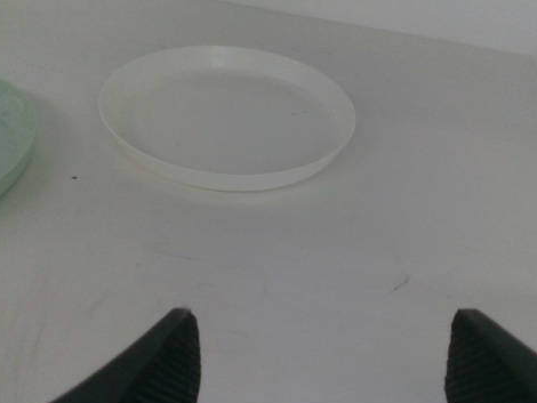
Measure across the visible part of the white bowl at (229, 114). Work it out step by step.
Actual size ≈ 18.5 cm
Edge pixels: (102, 118), (355, 118)
Apparent size = 355 - 102 = 253 px
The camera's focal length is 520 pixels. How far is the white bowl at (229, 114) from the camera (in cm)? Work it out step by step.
Distance = focal length · actual size / apparent size = 520 · 18.5 / 253 = 38.0 cm
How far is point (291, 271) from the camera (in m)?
0.299
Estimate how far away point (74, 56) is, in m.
0.446
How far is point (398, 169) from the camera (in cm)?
38.8
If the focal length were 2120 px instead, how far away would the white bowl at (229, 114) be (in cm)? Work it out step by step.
Distance = focal length · actual size / apparent size = 2120 · 18.5 / 253 = 155.0 cm
